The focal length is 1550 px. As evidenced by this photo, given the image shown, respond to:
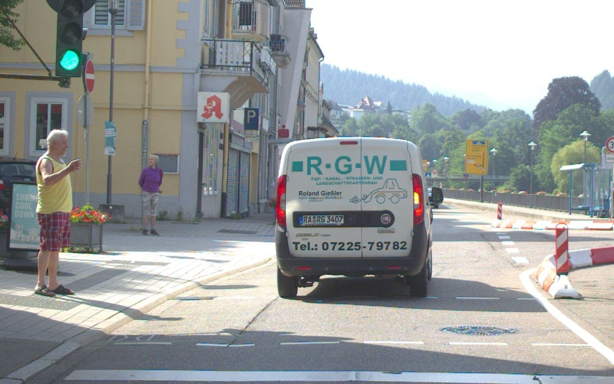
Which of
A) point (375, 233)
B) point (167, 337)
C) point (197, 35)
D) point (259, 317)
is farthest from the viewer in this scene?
point (197, 35)

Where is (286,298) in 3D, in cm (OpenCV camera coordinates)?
(-23, 122, 1791)

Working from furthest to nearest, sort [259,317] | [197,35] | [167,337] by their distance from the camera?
[197,35] → [259,317] → [167,337]

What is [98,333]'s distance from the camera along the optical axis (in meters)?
13.7

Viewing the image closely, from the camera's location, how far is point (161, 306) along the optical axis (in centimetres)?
1669

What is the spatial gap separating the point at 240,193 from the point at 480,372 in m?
39.3

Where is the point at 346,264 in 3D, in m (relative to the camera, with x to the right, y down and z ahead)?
(0.43, 0.80, 17.23)

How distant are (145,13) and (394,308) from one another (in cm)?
2654

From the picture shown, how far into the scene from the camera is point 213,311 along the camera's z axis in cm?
1618

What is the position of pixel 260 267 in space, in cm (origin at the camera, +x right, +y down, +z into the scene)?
(-72, 116, 2392)

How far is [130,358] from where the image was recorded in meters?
11.9

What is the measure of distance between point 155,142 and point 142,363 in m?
30.4

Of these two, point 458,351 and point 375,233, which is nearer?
point 458,351

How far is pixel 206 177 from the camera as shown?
1636 inches

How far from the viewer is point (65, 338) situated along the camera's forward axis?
42.9ft

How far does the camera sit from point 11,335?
42.8 feet

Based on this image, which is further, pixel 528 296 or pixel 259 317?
pixel 528 296

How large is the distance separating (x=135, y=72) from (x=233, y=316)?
87.9 ft

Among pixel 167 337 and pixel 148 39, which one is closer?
pixel 167 337

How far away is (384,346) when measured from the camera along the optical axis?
12894 mm

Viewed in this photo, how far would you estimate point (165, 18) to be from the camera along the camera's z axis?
41.6 m

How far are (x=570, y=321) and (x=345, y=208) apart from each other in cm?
318

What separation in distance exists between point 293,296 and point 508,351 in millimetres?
5606
